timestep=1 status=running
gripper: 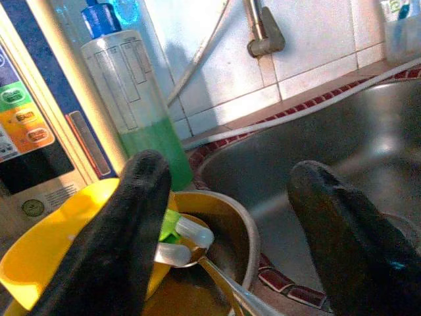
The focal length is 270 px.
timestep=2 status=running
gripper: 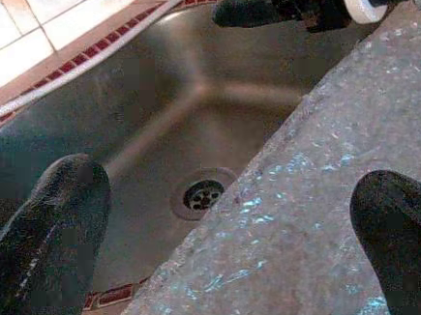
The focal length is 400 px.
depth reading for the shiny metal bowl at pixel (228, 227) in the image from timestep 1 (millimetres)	193
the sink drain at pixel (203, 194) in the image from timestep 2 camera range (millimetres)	477
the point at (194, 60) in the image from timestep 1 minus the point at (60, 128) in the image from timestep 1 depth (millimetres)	191
